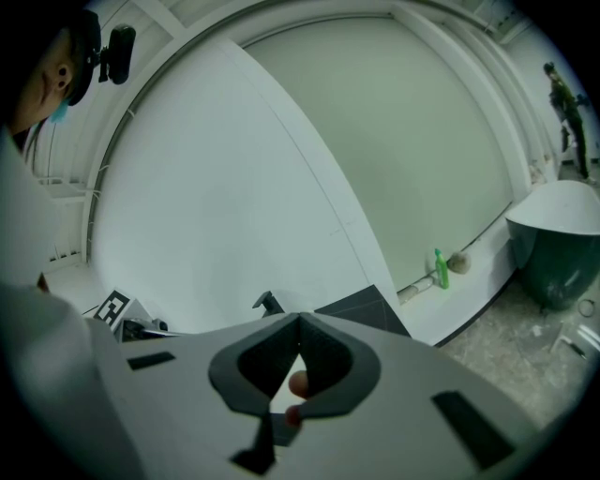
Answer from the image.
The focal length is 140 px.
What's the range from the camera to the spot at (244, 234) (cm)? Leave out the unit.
54.4
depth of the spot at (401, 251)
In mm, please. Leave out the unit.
652
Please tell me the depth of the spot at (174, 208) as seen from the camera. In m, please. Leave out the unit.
0.568
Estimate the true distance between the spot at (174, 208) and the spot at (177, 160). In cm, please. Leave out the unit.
24.6
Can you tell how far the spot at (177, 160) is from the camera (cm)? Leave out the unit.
52.4
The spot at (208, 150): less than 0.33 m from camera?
Nope.
